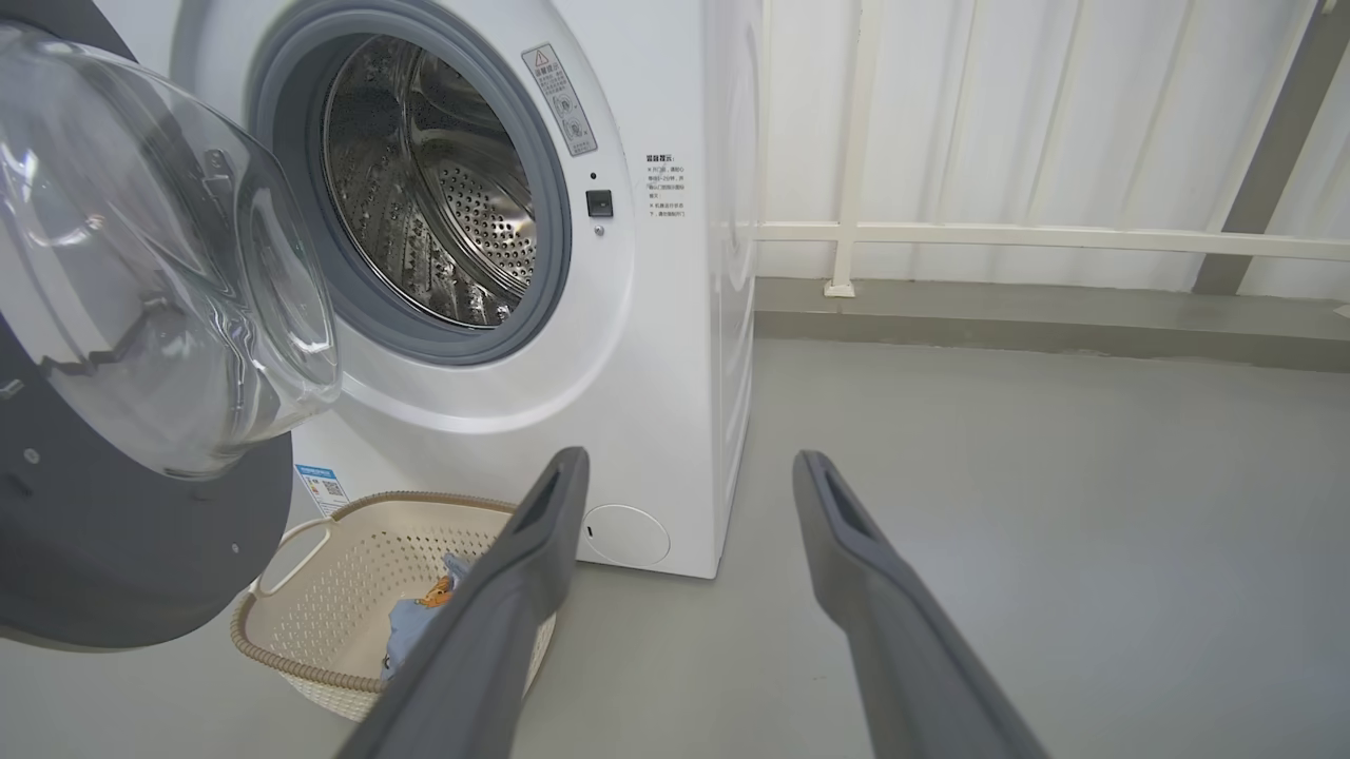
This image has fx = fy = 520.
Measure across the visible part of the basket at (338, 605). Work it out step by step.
True size: about 22.7 cm
Edges: (284, 678), (422, 493)
Size in pixels = sqrt((422 - 284)^2 + (678 - 493)^2) = 231 px
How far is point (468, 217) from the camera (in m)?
0.80
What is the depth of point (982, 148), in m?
1.08
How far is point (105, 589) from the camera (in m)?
0.24
